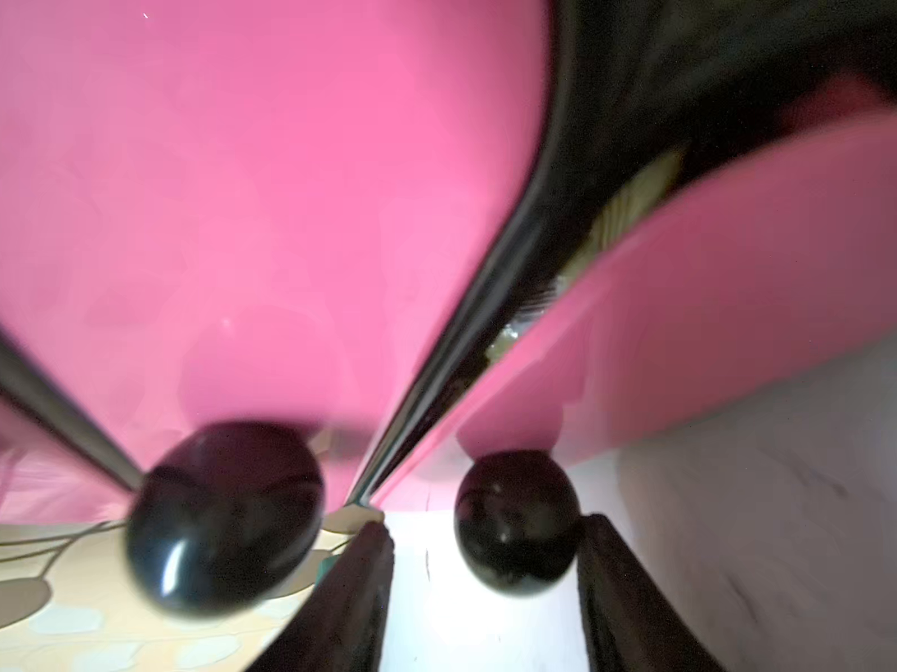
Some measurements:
Prompt: Find how much the drawer at (221, 203) is above or below the end effector axis, per the wrist camera. Answer in mm. A rough figure will do.
Response: up 81

Prompt: Give the depth of the drawer at (221, 203) relative to the camera. Answer in mm. A rough figure will do. Digits only.
Response: 40

Prompt: Looking at the image, is the drawer at (221, 203) situated on the gripper's left or right?
Response: left

